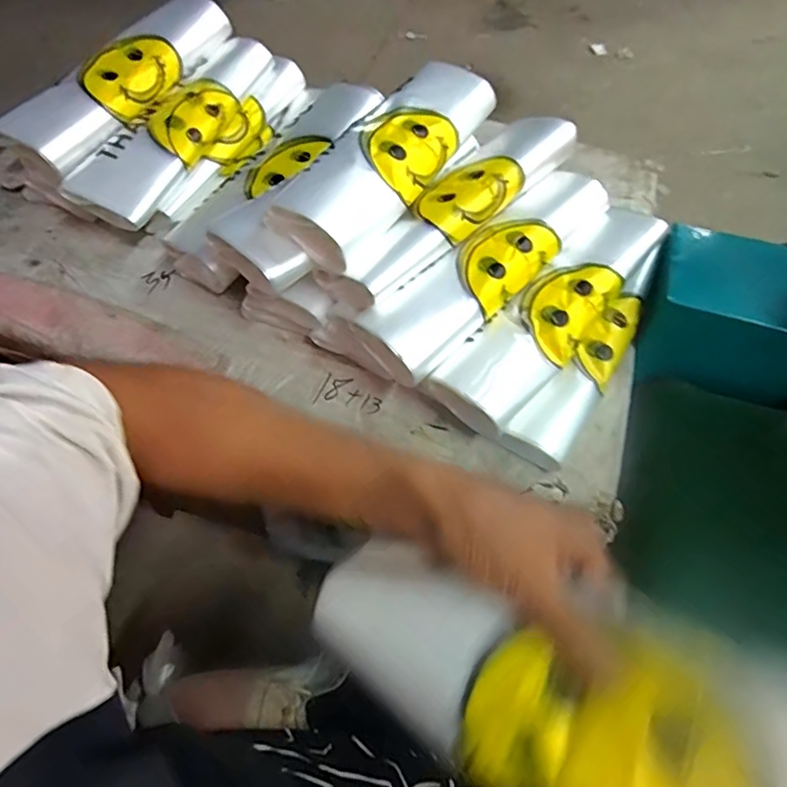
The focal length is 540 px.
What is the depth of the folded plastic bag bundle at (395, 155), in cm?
53.7
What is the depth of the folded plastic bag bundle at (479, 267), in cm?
53.5
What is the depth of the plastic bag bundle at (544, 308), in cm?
53.9
